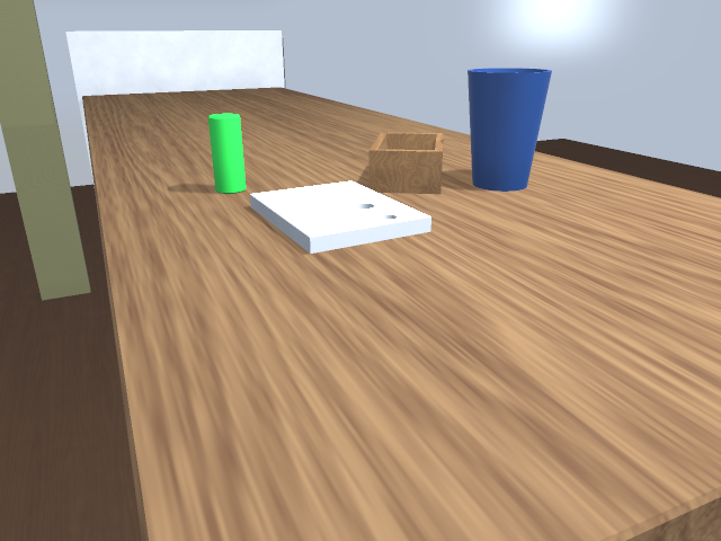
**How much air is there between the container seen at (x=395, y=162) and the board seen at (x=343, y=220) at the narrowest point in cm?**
1.6

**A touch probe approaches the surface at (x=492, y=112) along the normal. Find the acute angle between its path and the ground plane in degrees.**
6

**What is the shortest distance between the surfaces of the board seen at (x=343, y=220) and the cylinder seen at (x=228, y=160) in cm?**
5.2

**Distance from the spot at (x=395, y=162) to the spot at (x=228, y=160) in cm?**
15.4

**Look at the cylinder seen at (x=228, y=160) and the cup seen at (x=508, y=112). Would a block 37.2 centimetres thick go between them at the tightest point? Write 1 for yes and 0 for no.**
0

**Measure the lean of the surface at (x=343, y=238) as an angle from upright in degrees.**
1

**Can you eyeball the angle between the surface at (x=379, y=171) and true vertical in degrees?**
0

